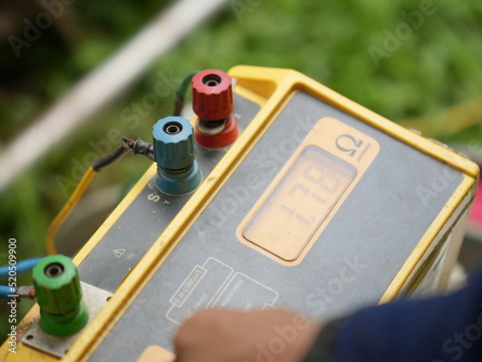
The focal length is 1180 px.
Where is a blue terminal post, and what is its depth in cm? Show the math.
Pixel: (176, 156)
Endpoints: (170, 117), (181, 194)
Apparent size = sqrt((181 - 170)^2 + (194 - 117)^2) = 78 px
Real size: about 4.2 cm
Distance = focal length * real size / apparent size = 1180 * 4.2 / 78 = 63.5 cm
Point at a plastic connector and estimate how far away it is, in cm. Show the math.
Pixel: (60, 296)
Endpoints: (51, 256), (67, 335)
Apparent size = sqrt((67 - 51)^2 + (335 - 256)^2) = 81 px
Real size: about 4.1 cm
Distance = focal length * real size / apparent size = 1180 * 4.1 / 81 = 59.7 cm
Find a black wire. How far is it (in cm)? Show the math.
Pixel: (109, 158)
Endpoints: (93, 168), (128, 149)
Apparent size = sqrt((128 - 93)^2 + (168 - 149)^2) = 40 px
Real size: about 2.3 cm
Distance = focal length * real size / apparent size = 1180 * 2.3 / 40 = 67.8 cm
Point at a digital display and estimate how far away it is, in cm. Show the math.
Pixel: (299, 203)
Endpoints: (262, 247), (337, 157)
Apparent size = sqrt((337 - 262)^2 + (247 - 157)^2) = 117 px
Real size: about 6.4 cm
Distance = focal length * real size / apparent size = 1180 * 6.4 / 117 = 64.5 cm
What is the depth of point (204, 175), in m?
0.661
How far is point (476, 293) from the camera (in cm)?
50.9
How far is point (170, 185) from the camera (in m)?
0.649
